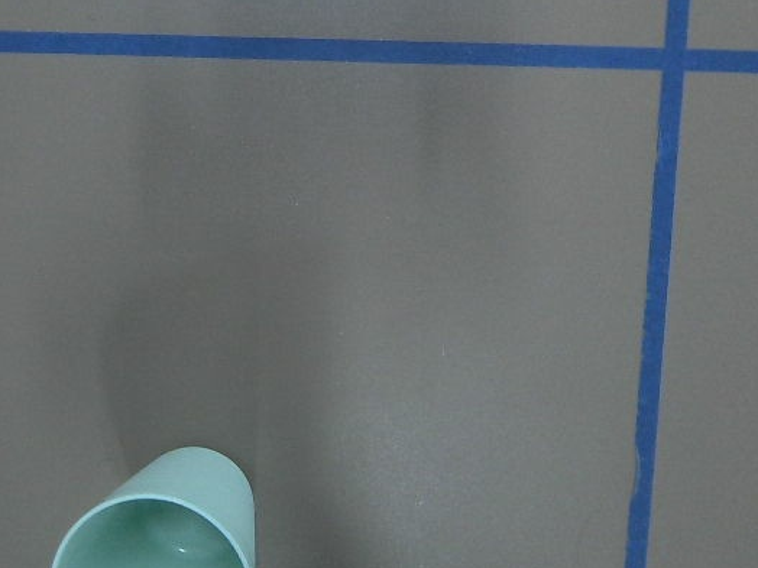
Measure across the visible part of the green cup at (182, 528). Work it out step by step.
True span ≈ 7.0 cm
Edges: (71, 528), (253, 528)
Apparent span = 253 - 71 = 182 px
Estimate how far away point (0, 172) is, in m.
0.32
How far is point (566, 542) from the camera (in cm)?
31.9
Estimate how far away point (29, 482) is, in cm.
32.9
